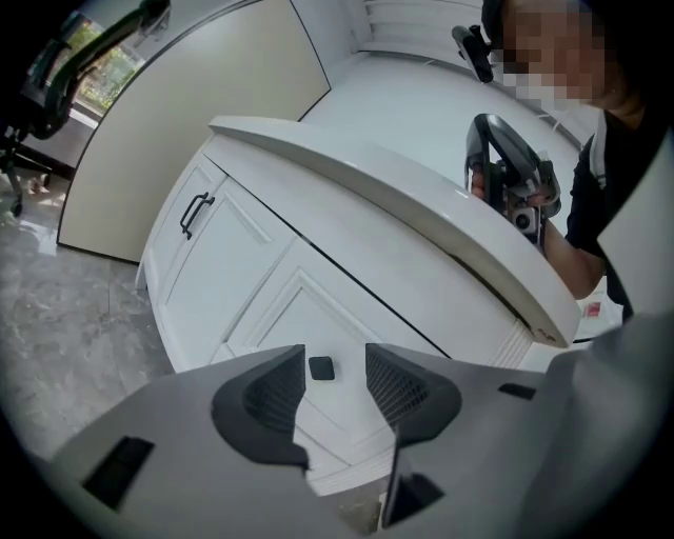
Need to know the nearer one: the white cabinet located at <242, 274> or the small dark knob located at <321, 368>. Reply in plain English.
For the white cabinet located at <242, 274> versus the small dark knob located at <321, 368>, closer to the camera is the small dark knob.
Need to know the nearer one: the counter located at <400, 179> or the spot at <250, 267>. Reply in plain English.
For the counter located at <400, 179> versus the spot at <250, 267>, closer to the camera is the counter located at <400, 179>.
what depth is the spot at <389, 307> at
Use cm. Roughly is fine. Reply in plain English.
The spot at <389, 307> sits 18 cm from the camera.
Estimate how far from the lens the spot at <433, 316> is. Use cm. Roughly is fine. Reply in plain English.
The distance from the camera to the spot at <433, 316> is 16 cm.
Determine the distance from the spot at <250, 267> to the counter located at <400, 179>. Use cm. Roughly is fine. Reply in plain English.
A straight line from the spot at <250, 267> to the counter located at <400, 179> would be 25 cm long.
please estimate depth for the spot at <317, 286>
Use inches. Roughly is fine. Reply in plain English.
In this image, the depth of the spot at <317, 286> is roughly 8 in.
